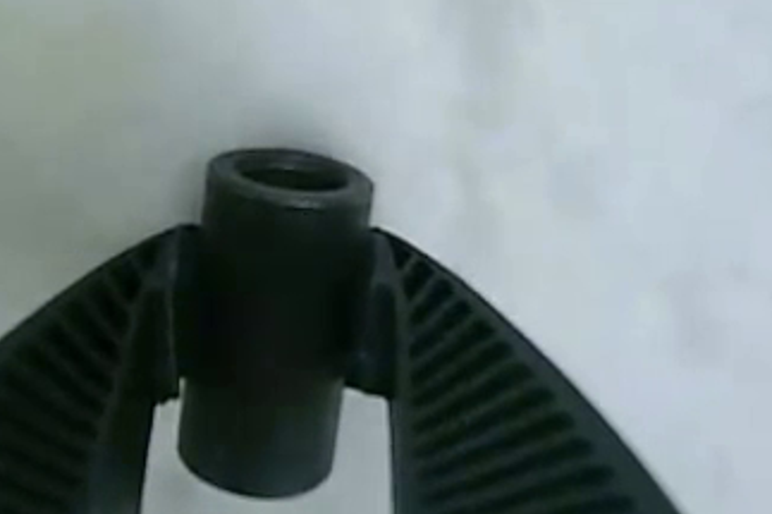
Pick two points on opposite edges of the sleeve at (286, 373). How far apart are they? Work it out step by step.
Physical size ≈ 4.0 cm
Opposite edges: (286, 149), (286, 496)
Size in the image = 496 - 149 = 347 px
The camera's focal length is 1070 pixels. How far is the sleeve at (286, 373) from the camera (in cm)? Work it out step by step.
Depth = focal length · physical size / size in the image = 1070 · 4.0 / 347 = 12.3 cm
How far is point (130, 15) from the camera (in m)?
0.113
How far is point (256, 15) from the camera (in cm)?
11.3
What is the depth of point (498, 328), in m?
0.106
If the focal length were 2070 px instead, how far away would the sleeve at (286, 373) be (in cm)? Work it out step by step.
Depth = focal length · physical size / size in the image = 2070 · 4.0 / 347 = 23.9 cm
